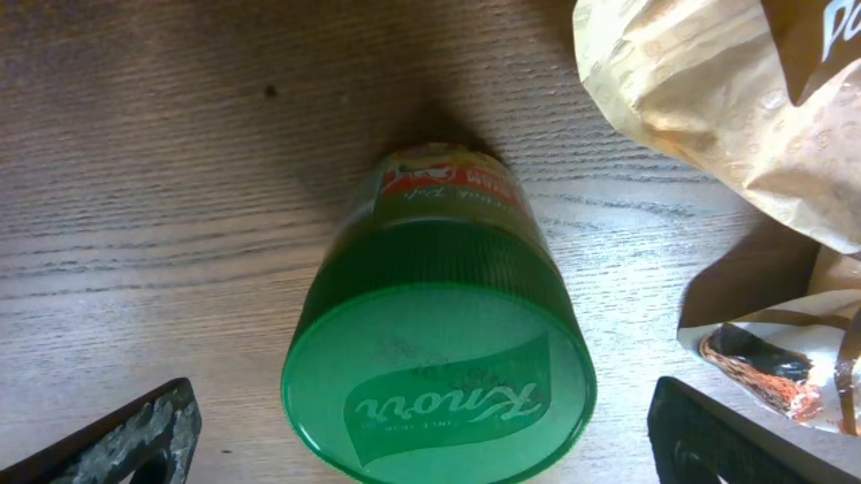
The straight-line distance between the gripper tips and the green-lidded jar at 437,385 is 0.008 m.
